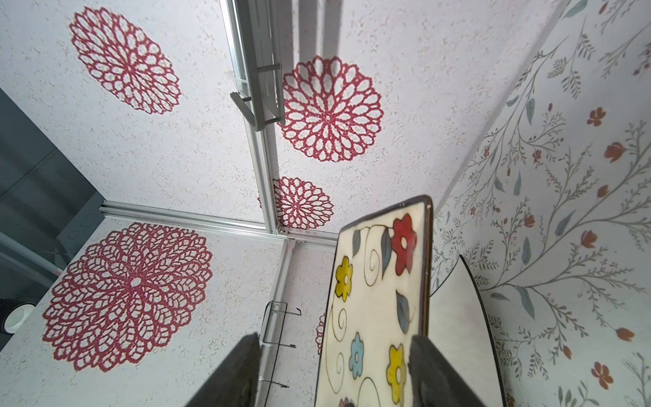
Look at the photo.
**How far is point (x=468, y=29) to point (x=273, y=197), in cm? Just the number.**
50.6

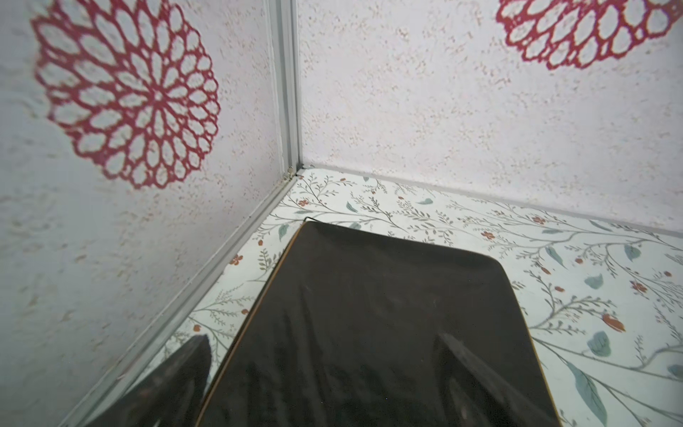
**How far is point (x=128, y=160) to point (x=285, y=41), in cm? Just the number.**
29.1

